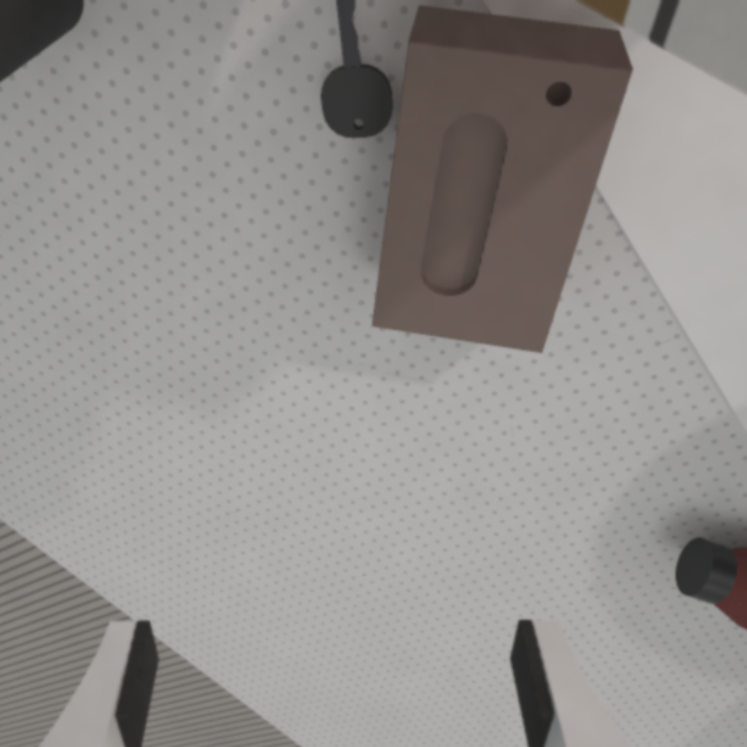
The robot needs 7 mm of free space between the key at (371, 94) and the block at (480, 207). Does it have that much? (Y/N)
N
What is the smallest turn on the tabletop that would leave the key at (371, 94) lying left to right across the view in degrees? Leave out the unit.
85
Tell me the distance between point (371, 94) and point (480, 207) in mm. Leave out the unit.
58
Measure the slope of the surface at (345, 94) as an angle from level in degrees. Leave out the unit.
0
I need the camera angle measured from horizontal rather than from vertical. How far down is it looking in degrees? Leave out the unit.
50
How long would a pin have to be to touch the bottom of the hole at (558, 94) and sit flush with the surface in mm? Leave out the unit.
7
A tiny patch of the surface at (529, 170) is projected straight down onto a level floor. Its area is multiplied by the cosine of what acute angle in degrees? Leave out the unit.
0
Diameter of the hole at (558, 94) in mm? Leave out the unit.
8
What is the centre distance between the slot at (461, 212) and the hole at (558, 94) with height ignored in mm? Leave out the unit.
49
